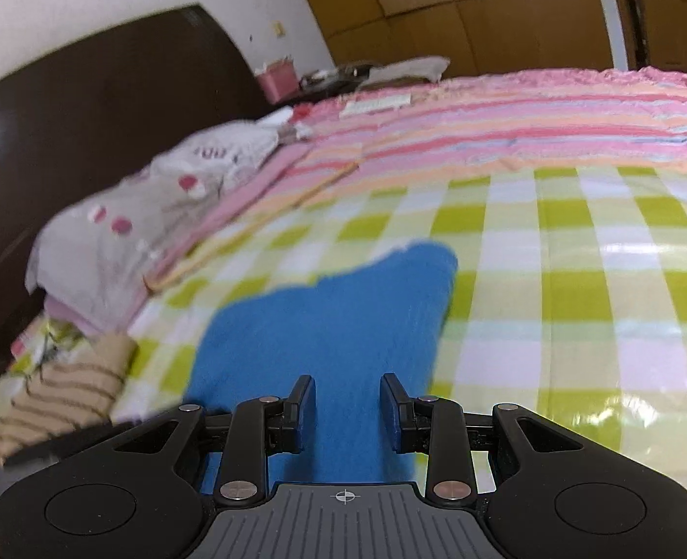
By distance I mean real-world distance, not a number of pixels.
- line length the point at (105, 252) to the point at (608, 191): 0.677m
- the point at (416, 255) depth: 0.281m
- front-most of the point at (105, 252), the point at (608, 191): the point at (608, 191)
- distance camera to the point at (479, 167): 0.459m
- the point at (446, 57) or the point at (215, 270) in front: the point at (215, 270)
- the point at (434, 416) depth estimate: 0.086m
